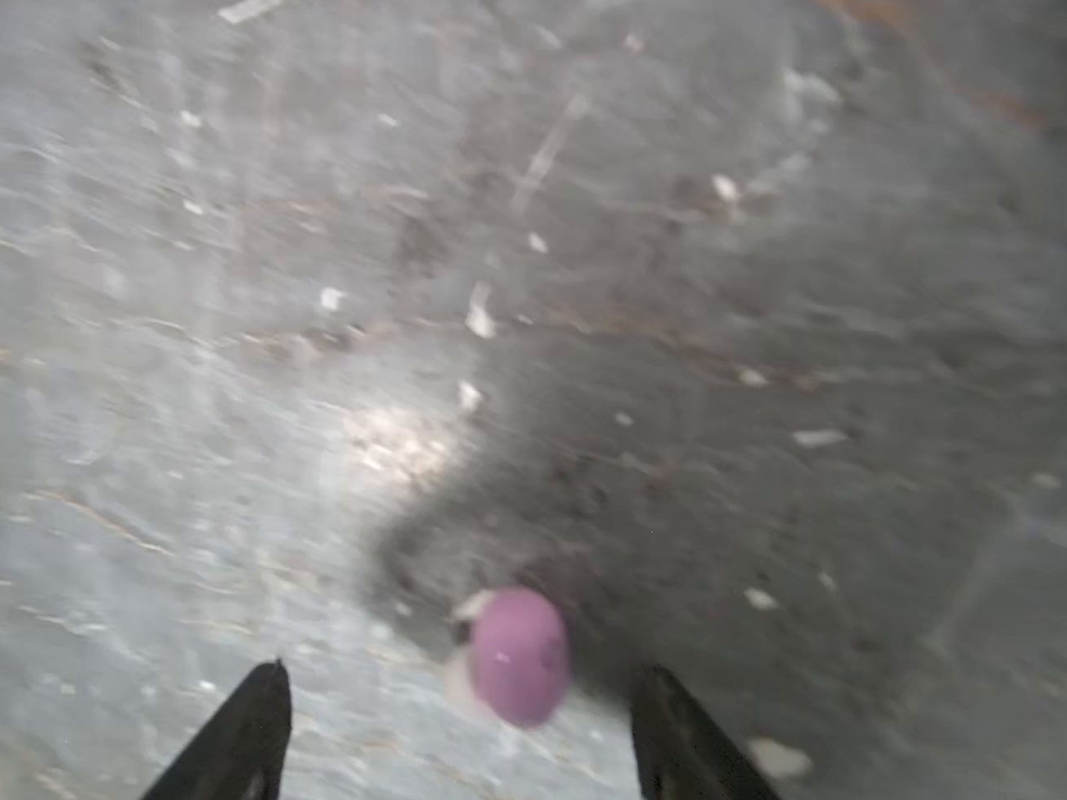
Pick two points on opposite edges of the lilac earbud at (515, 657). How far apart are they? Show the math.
True size ≈ 1.9 cm
Edges: (467, 657), (569, 657)
Size in pixels = 569 - 467 = 102 px
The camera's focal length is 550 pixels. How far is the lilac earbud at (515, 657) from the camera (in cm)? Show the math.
Depth = focal length × true size / size in pixels = 550 × 1.9 / 102 = 10.2 cm
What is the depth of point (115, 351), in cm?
12.1
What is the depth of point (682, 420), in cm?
8.6
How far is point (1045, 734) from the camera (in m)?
0.08
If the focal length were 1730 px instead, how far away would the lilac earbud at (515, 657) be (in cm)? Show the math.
Depth = focal length × true size / size in pixels = 1730 × 1.9 / 102 = 32.2 cm
